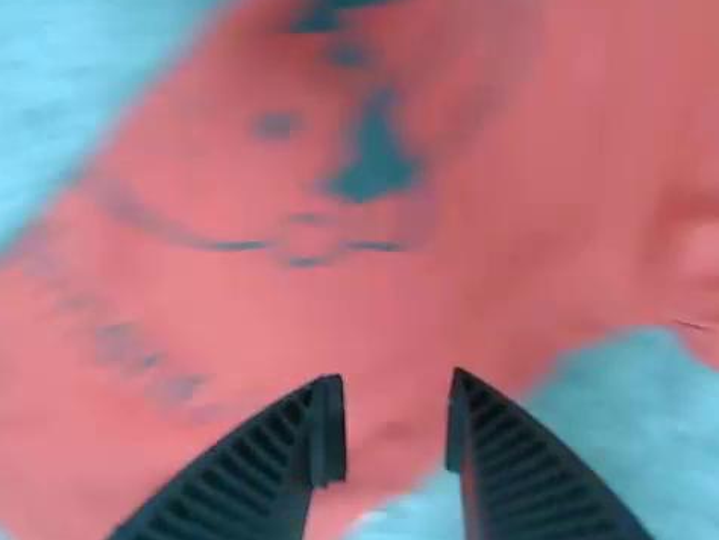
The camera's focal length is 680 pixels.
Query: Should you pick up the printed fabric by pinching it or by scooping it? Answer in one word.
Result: Pinching
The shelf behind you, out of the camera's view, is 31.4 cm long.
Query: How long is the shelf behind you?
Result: The shelf behind me is 31.4 cm long.
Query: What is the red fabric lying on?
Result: The red fabric is lying on a light blue-green surface.
Query: What depth does the camera see the red shirt seen at (583, 141) at, in cm?
Result: 19.3 cm.
Query: How far are the spot at (481, 337) and the red shirt seen at (583, 141) from each other, in cm?
Result: 6.5 cm.
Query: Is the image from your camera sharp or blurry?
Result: The image is blurry, with the print on the fabric looking soft and smeared.
Query: 40 cm — is the spot at (601, 340) closer than that to the camera? Write 1 for yes and 0 for no.
Result: 1
